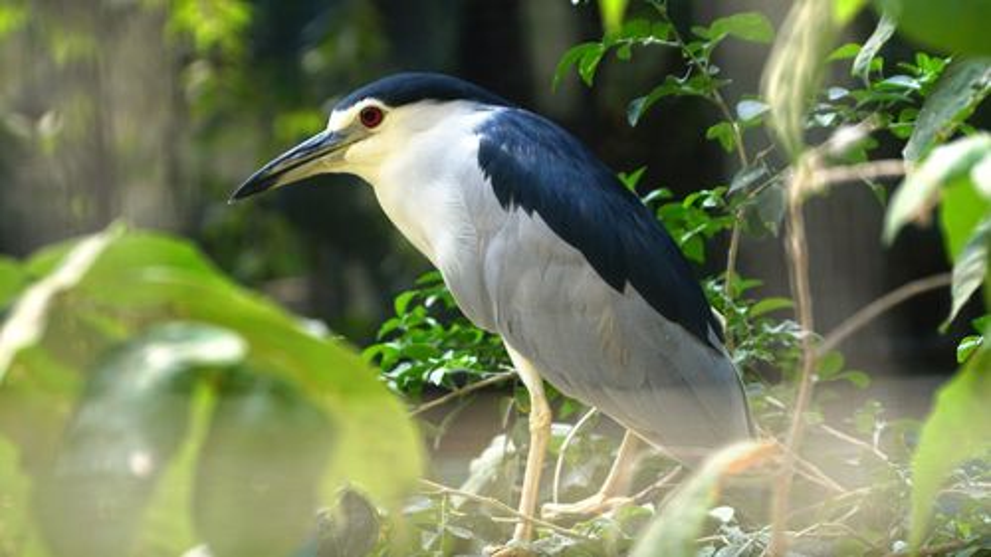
Please give distance of the dry stick near x=502, y=508 from the black-crowned night heron near x=540, y=260. Answer: 1.1 feet
which is nearer, the black-crowned night heron or the dry stick near x=502, y=508 Answer: the dry stick
